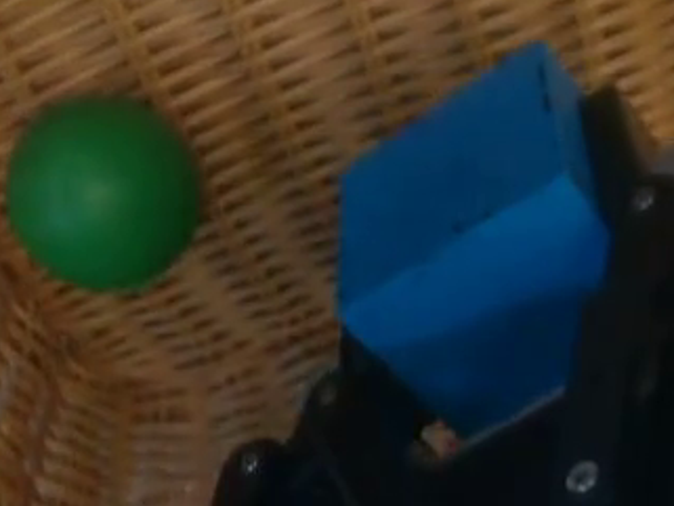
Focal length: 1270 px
How wide is the ball, for grasping purposes?
[A] 9cm
[B] 6cm
[C] 4cm
[D] 3cm
C
Let me know the depth of the ball.
[A] 28cm
[B] 9cm
[C] 16cm
A
